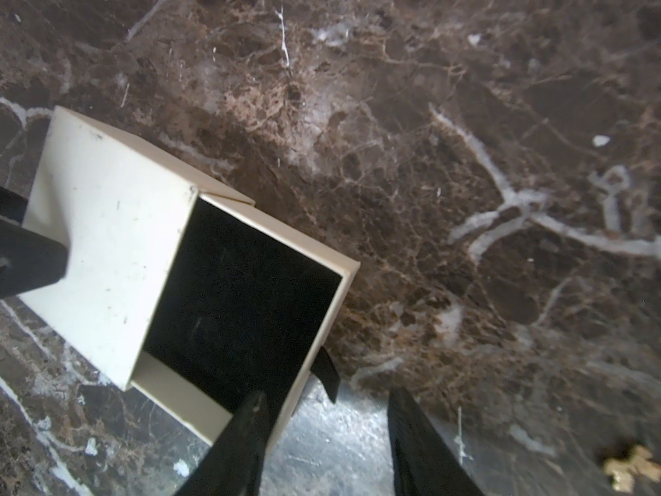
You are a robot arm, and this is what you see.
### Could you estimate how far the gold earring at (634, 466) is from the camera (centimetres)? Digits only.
9.3

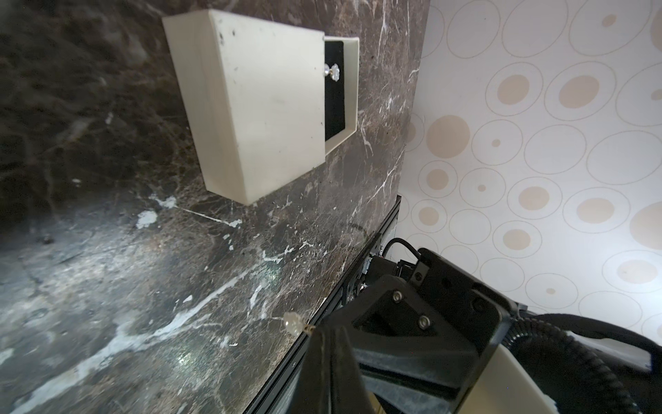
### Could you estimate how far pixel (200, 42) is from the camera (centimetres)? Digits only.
9.4

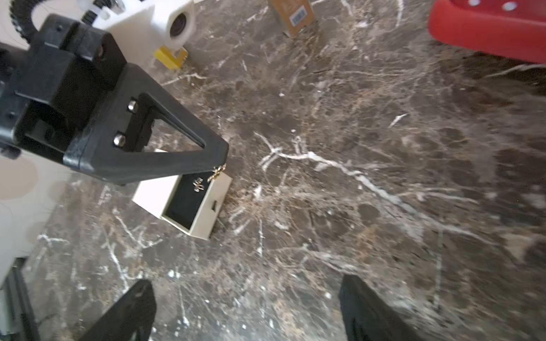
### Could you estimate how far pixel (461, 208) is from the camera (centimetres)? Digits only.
18.6

